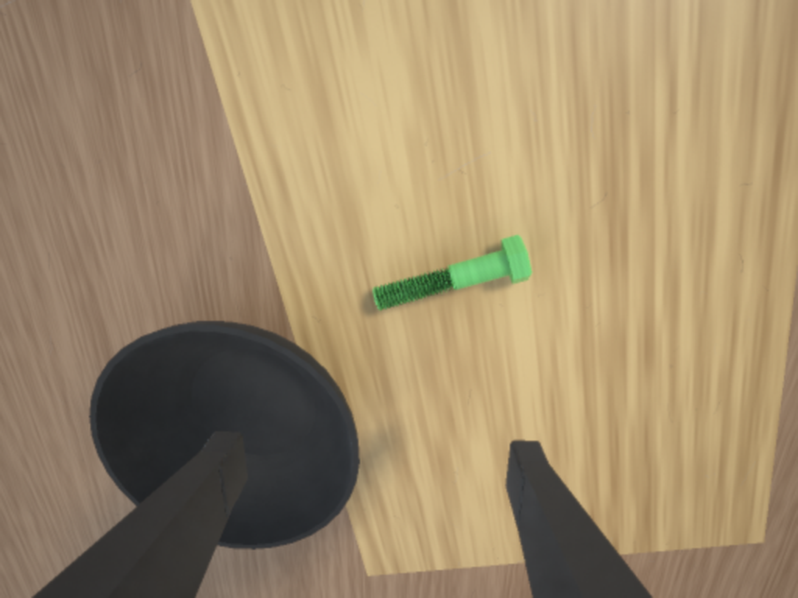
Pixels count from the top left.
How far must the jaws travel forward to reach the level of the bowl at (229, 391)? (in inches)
About 3.4 inches.
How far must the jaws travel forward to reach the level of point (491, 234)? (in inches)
About 3.3 inches.
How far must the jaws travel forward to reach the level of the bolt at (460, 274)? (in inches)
About 2.8 inches.
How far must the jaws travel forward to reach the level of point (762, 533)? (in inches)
About 3.3 inches.
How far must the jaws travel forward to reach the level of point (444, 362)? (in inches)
About 3.4 inches.
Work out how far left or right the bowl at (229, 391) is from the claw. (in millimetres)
85 millimetres left to line up with the bowl at (229, 391).
